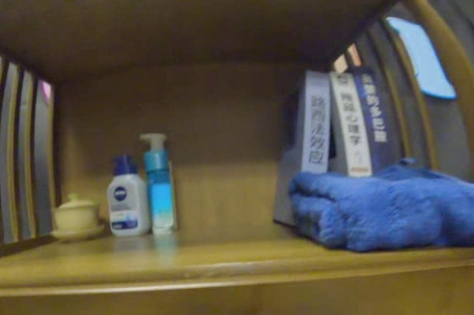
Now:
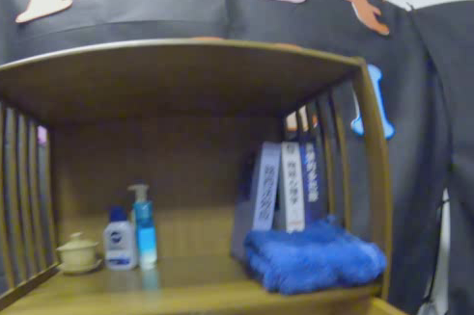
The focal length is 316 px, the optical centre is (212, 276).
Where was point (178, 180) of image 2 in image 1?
[204, 134]
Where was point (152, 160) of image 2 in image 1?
[173, 114]
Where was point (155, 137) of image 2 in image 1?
[177, 85]
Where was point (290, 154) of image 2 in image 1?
[342, 85]
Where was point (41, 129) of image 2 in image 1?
[44, 84]
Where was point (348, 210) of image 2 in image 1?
[432, 153]
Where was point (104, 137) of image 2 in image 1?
[117, 88]
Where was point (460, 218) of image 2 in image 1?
out of view
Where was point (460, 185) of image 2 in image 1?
out of view
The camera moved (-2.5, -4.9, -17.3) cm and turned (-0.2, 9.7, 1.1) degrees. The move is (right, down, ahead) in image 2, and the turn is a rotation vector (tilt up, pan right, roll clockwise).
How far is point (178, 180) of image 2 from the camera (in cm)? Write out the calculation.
In image 1: (204, 134)
Lens distortion: too large to triangulate
Estimated depth ≈ 66.8 cm
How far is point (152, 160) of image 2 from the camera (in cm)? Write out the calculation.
In image 1: (173, 114)
Lens distortion: too large to triangulate
Estimated depth ≈ 64.5 cm
